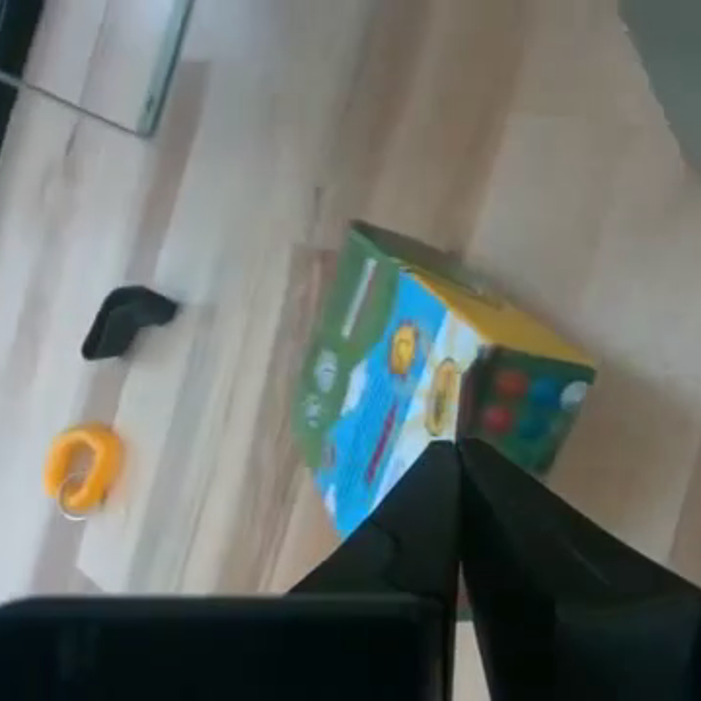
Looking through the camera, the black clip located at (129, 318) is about 30.5 cm away.
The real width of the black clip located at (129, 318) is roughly 2.3 cm.
